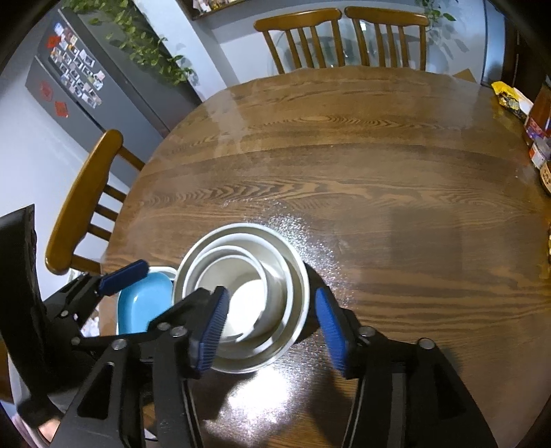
How far from the camera would you say the point at (281, 261) is? Answer: Roughly 17.0 cm.
the point at (145, 286) further from lens than the point at (190, 77)
Write 1 for yes and 0 for no. Answer: 0
Between the point at (355, 246) and the point at (150, 160), which is further from where the shot was taken? Answer: The point at (150, 160) sits farther back.
Can you see whether the point at (392, 75) or the point at (251, 215) is farther from the camera? Answer: That's the point at (392, 75).
